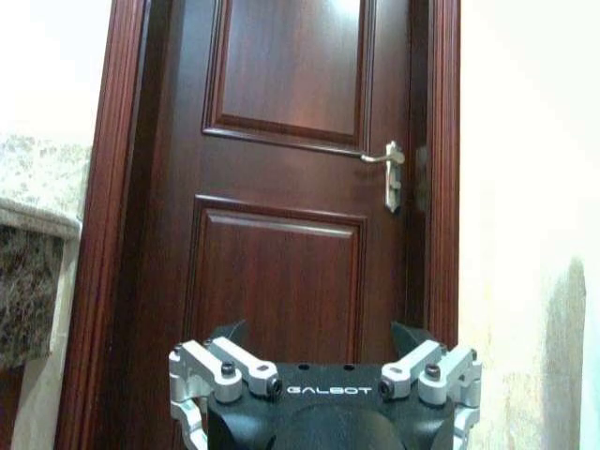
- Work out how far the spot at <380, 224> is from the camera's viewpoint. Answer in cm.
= 82.1
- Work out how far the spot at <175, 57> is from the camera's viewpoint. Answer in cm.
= 79.9
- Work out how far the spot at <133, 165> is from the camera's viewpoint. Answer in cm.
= 67.5
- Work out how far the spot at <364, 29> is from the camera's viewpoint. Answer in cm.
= 88.0
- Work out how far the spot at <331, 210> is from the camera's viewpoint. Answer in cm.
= 81.1
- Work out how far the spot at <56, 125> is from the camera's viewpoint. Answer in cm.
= 64.8
